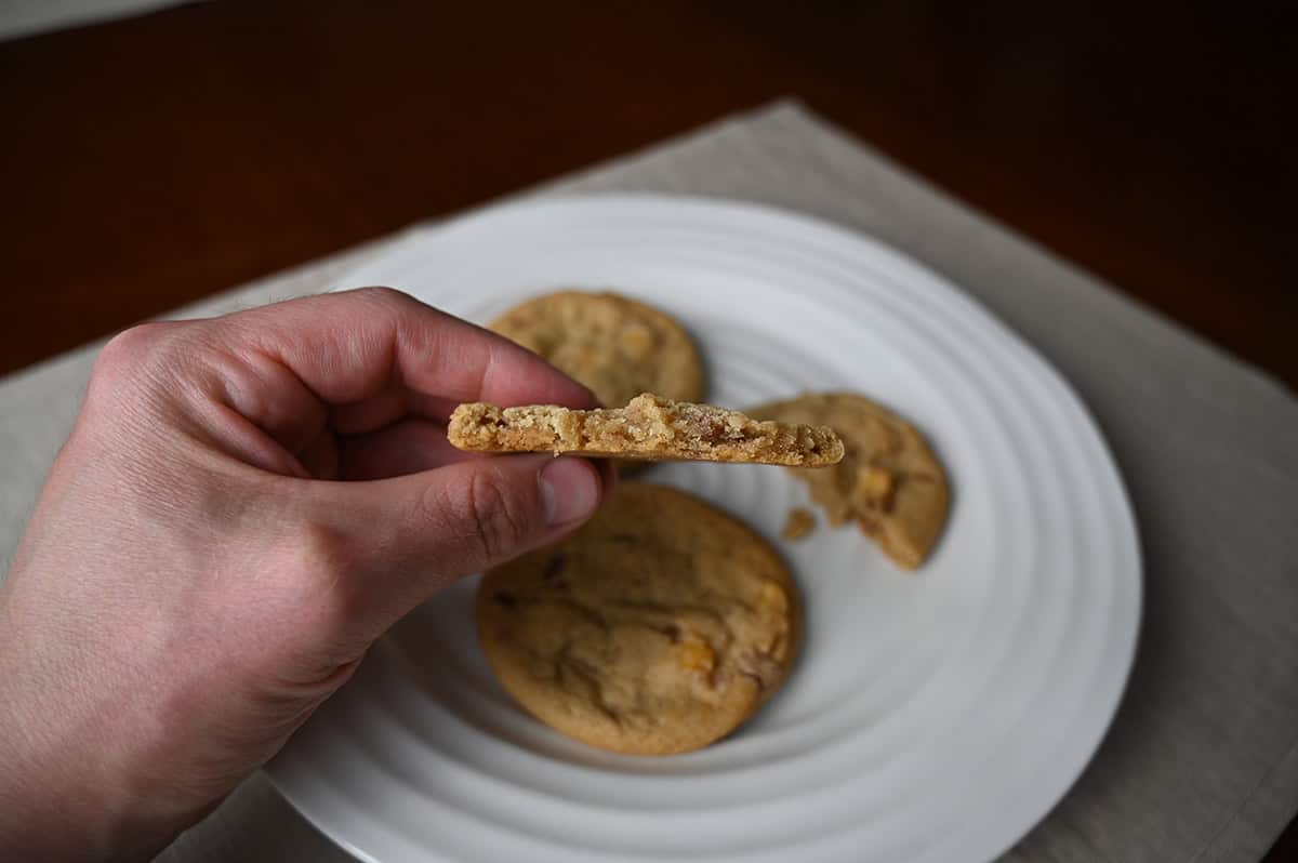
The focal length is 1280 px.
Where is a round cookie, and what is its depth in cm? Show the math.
Position in the image: (643, 625)
Endpoints: (481, 644), (798, 608)
Apparent span = √((798 − 481)² + (644 − 608)²) = 319 px
True span ≈ 8.9 cm
Depth = focal length × true span / apparent span = 1280 × 8.9 / 319 = 35.7 cm
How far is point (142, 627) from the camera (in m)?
0.27
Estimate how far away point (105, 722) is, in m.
0.28
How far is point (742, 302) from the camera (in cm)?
45.1
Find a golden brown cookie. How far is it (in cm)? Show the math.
Position in the image: (641, 433)
Endpoints: (450, 424), (839, 443)
Apparent span = √((839 − 450)² + (443 − 424)²) = 389 px
True span ≈ 8.4 cm
Depth = focal length × true span / apparent span = 1280 × 8.4 / 389 = 27.6 cm
